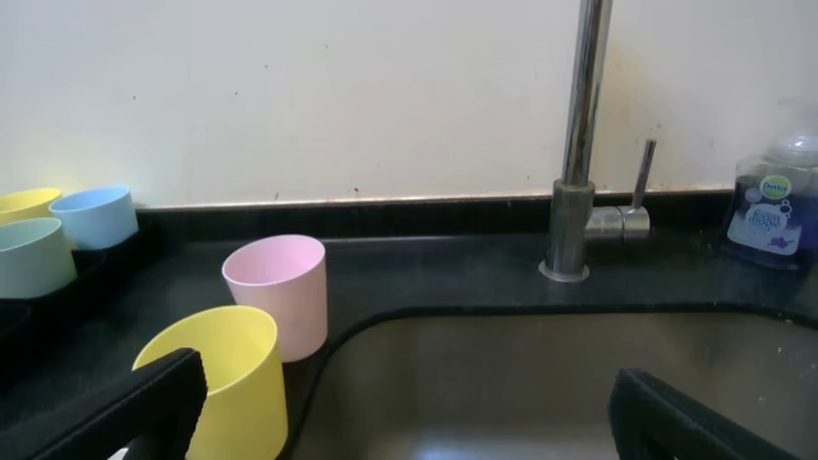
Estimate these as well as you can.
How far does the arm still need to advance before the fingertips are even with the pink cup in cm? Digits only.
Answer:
20.8
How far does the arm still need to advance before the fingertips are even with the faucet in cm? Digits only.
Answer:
27.8
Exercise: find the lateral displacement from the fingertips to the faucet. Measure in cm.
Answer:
right by 15.6
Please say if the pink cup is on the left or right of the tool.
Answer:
left
